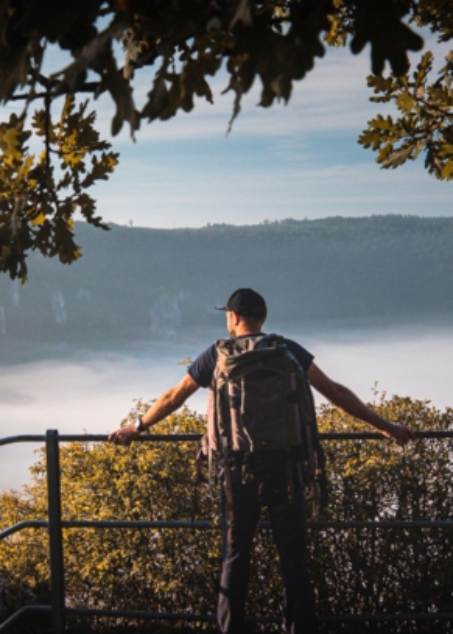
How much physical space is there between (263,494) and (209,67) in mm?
3287

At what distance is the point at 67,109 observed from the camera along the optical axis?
3935 millimetres

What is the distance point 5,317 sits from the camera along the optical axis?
234 feet

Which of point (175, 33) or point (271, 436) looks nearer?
point (175, 33)

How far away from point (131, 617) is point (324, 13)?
4736 millimetres

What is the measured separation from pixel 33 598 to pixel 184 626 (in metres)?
0.97

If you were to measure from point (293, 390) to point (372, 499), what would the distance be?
129cm

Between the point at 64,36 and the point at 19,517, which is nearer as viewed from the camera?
the point at 64,36

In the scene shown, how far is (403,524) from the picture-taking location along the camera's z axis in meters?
5.21

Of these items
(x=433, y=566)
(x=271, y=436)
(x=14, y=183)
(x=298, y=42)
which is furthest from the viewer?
(x=433, y=566)

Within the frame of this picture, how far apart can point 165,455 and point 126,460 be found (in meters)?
0.32

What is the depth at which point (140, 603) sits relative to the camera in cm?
577

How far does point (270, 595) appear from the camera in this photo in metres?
5.55

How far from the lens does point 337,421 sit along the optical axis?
20.0ft

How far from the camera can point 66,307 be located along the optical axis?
59.9m

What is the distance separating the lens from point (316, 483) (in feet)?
16.7

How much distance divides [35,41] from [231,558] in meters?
3.64

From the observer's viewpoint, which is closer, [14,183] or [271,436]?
[14,183]

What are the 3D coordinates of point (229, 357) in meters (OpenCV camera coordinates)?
(0.02, 0.21, 4.77)

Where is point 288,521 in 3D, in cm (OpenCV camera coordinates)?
(33, 107, 478)

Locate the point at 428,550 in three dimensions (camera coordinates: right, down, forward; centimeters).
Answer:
(124, 142, 557)

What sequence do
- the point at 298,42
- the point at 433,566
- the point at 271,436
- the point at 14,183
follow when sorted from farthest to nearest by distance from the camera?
the point at 433,566, the point at 271,436, the point at 14,183, the point at 298,42

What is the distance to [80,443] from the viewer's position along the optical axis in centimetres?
610
